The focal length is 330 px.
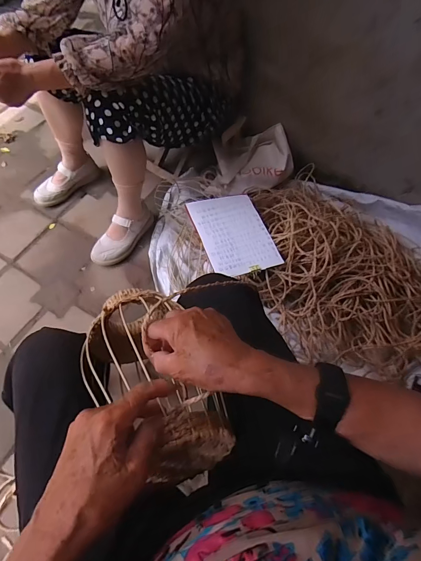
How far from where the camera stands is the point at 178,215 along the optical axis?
3.716 ft

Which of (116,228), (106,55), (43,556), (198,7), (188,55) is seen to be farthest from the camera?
(116,228)

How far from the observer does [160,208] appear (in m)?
1.150

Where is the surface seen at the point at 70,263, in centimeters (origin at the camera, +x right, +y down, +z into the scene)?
(-44.6, -5.5, 105.5)

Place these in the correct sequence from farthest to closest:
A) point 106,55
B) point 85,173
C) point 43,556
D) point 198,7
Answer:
point 85,173, point 198,7, point 106,55, point 43,556

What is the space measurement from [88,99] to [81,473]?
29.27 inches

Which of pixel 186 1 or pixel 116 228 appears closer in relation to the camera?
pixel 186 1

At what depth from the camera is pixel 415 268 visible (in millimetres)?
1018

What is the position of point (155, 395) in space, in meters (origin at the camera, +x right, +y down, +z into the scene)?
(-0.051, 0.106, 0.307)

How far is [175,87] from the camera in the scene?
831 millimetres

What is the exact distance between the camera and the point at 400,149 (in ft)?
3.301

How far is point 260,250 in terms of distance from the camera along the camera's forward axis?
0.883 m

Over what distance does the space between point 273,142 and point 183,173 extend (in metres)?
0.338

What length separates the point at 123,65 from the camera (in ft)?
2.181

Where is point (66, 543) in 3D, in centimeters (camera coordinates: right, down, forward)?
(-9.6, 17.6, 22.2)

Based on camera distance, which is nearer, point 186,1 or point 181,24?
point 186,1

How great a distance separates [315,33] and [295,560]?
3.609ft

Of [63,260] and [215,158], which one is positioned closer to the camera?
[63,260]

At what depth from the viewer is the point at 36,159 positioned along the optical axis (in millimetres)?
1304

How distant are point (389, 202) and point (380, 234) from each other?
0.158m

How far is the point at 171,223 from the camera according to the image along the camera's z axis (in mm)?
1123

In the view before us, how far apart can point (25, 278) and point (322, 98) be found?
1065mm

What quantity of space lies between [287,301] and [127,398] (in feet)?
2.502
